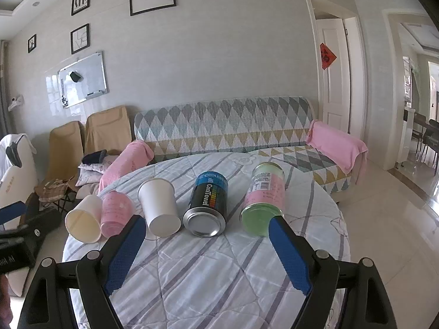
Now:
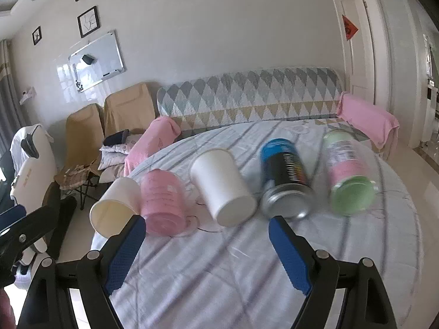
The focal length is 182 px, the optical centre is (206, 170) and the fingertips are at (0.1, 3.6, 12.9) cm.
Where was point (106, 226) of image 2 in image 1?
[78, 231]
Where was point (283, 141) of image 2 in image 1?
[212, 174]
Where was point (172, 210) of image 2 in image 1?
[121, 220]
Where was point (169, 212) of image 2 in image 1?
[119, 222]
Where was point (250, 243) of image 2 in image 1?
[174, 250]
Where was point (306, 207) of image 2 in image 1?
[217, 226]
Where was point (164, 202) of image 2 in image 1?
[116, 215]
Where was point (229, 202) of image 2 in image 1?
[155, 218]
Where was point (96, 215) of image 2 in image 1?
[70, 221]
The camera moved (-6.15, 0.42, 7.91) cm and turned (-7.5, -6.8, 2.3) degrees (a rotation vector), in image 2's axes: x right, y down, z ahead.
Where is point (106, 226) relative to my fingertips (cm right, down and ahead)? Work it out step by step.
In image 1: (78, 231)
Lens distortion: too large to triangulate
Depth by eye ≈ 21.1 cm
Right of the camera ≈ -13.6 cm
Down from the camera ≈ 7.7 cm
Offset = (right, down, depth) - fingertips = (-13.6, 7.7, 21.1) - (0.1, 3.6, 12.9) = (-13.7, 4.1, 8.2) cm
Between the fingers? no
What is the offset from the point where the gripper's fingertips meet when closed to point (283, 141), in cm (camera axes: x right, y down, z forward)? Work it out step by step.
In image 1: (212, 174)
Lens distortion: too large to triangulate
Depth by eye ≈ 24.1 cm
Right of the camera ≈ 11.0 cm
Down from the camera ≈ -4.1 cm
Offset = (right, down, depth) - fingertips = (11.0, -4.1, 24.1) - (0.1, 3.6, 12.9) = (10.9, -7.7, 11.2) cm
Between the fingers? no
